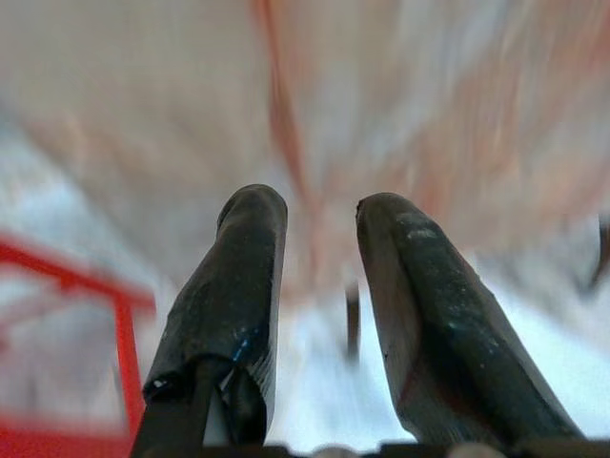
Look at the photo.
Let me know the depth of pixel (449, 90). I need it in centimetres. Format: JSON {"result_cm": 25.3}
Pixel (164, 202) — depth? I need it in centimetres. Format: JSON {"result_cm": 26.7}
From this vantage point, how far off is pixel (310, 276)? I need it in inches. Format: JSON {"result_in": 17.1}
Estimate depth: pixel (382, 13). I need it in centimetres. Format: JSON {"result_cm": 19.4}
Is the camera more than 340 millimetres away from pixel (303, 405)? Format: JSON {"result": true}
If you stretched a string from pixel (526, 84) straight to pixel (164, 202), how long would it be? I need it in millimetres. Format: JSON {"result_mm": 270}
